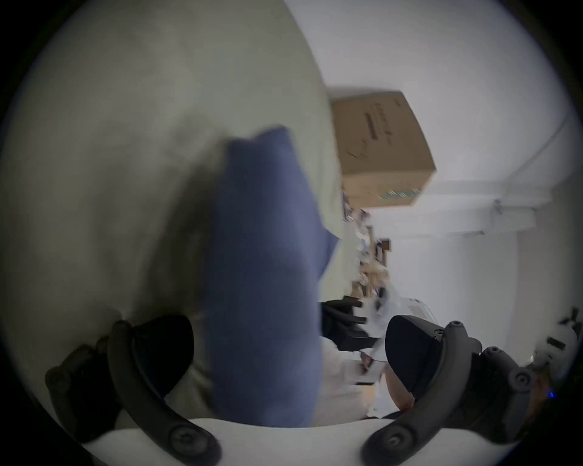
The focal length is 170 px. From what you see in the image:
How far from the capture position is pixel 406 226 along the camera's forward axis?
253.0cm

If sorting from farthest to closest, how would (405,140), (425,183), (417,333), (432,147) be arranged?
(432,147) > (425,183) > (405,140) > (417,333)

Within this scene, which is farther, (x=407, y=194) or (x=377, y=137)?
(x=407, y=194)

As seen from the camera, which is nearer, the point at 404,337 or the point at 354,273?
the point at 404,337

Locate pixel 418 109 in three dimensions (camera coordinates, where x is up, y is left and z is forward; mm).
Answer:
(884, -902, 792)

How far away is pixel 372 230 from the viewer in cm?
183.0

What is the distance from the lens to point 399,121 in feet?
2.192

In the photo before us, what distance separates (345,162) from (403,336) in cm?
82.0

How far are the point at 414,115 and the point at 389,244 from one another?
93.64 inches

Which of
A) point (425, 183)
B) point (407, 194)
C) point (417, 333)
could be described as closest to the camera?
point (417, 333)

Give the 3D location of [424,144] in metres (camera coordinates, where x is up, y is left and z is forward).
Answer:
(0.437, -0.649, 0.604)

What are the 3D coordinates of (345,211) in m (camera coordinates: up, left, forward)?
(0.105, -0.244, 0.764)

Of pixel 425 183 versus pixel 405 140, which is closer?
pixel 405 140

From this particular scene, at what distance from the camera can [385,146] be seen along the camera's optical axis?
26.99 inches

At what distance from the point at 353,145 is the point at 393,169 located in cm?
23.0

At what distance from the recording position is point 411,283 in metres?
2.387

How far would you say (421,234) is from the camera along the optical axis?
2405 mm

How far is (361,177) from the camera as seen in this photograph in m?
0.770

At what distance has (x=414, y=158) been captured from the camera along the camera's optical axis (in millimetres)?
622

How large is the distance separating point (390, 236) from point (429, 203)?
884 millimetres

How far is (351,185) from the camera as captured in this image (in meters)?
0.873

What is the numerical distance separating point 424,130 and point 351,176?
1005mm

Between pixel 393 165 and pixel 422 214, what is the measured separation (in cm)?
251.0
